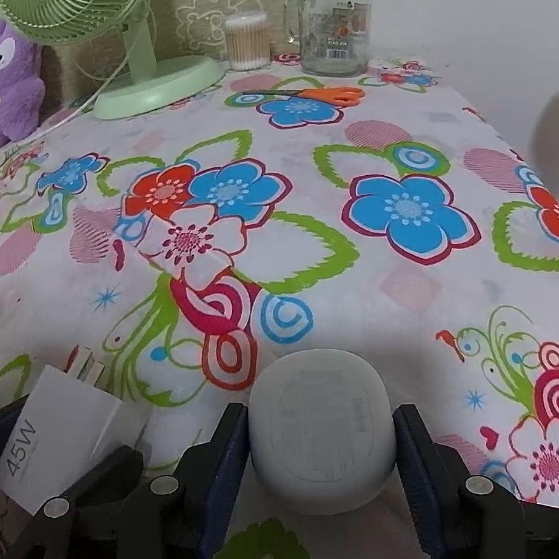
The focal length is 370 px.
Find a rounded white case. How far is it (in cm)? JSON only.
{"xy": [322, 430], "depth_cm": 10.4}
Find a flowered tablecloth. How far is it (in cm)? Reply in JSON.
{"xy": [385, 281], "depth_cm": 17.9}
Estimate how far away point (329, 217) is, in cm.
20.7
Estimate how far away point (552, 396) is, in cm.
14.1
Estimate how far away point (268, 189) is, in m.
0.224
